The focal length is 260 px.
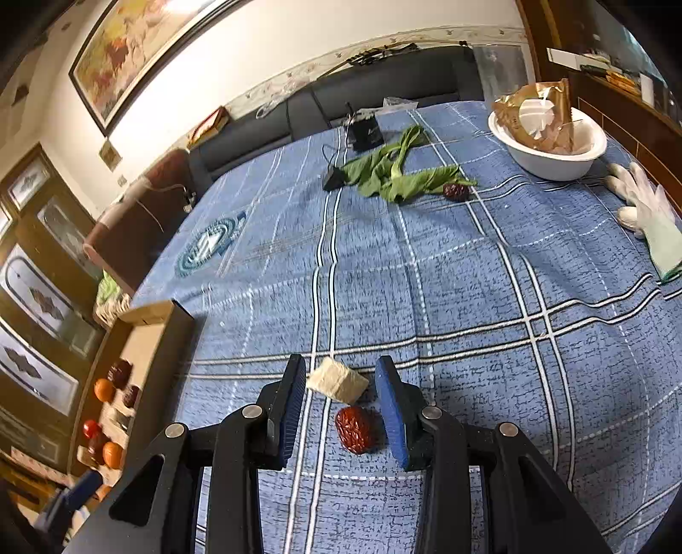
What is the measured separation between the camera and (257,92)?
3.773ft

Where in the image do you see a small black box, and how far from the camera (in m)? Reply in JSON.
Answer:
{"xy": [365, 132], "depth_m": 0.359}

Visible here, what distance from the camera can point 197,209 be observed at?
1.760ft

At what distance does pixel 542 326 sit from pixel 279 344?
0.199 m

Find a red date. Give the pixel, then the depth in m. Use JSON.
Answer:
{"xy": [353, 429], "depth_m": 0.132}

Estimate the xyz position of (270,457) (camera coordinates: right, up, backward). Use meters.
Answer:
(-0.019, -0.046, -0.062)

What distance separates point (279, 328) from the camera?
0.221 m

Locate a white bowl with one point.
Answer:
(550, 164)

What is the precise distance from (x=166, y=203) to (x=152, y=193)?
127mm

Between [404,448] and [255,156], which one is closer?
[404,448]

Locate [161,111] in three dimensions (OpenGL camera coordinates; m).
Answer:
(-1.271, 1.321, -1.224)

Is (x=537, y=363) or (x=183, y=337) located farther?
(x=183, y=337)

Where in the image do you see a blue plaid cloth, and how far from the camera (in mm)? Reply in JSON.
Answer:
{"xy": [469, 298], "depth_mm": 168}

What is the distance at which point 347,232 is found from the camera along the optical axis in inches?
10.07

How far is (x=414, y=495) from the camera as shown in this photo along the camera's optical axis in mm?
107

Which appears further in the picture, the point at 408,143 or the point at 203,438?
the point at 408,143

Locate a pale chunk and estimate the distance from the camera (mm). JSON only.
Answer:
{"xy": [337, 386], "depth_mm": 143}

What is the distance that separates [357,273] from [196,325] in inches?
7.71

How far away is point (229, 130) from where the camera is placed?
1195mm

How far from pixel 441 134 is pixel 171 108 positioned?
191.5 cm

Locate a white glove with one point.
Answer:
(652,222)

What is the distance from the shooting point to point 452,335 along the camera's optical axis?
159 millimetres

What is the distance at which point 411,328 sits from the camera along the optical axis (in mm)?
171
